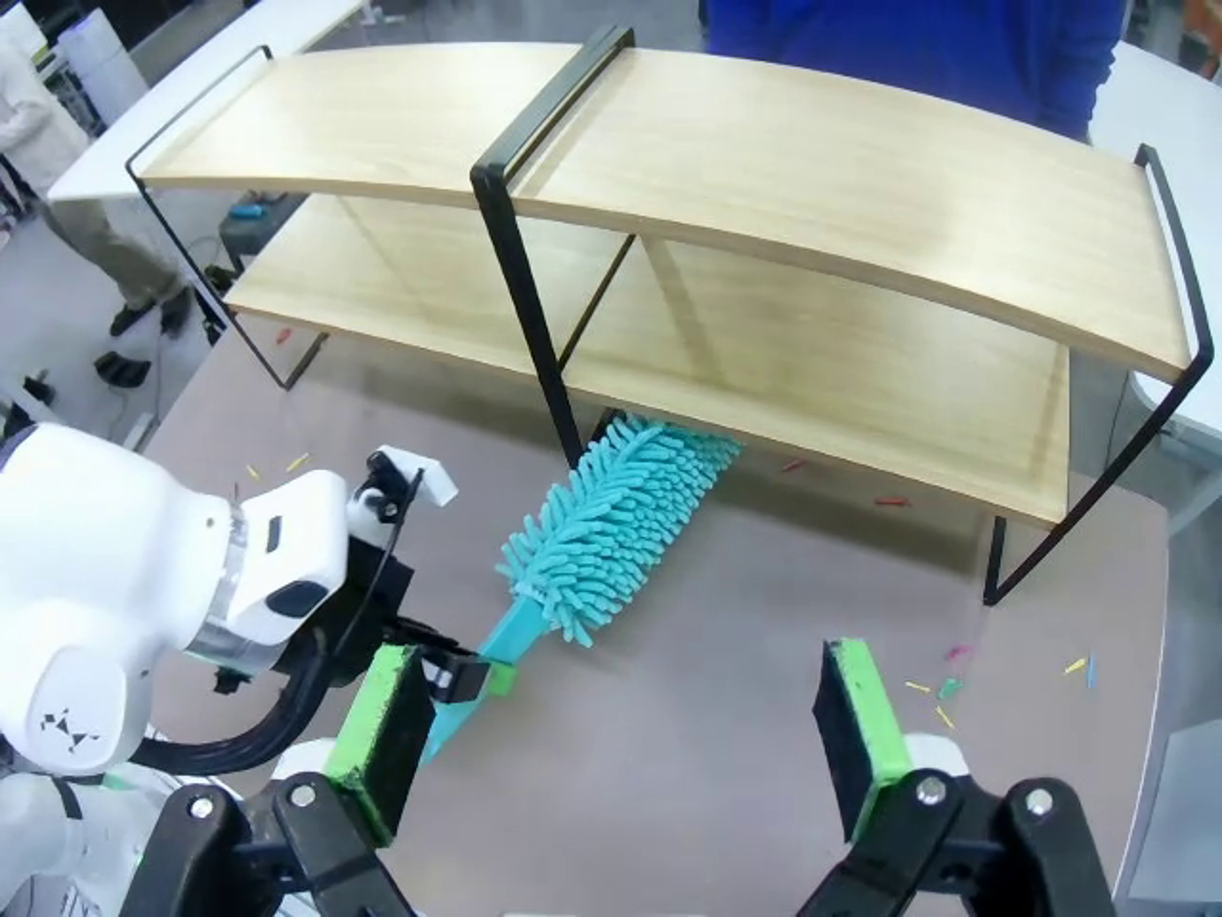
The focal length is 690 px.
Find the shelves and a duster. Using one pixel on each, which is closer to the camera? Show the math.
Shelves: pixel (802, 172), depth: about 35.4 cm
Duster: pixel (608, 522), depth: about 50.5 cm
Comparison: 35.4 < 50.5
Closer to the camera: shelves
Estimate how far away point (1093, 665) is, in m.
0.504
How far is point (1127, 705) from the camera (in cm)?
47.9
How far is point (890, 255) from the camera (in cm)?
31.7
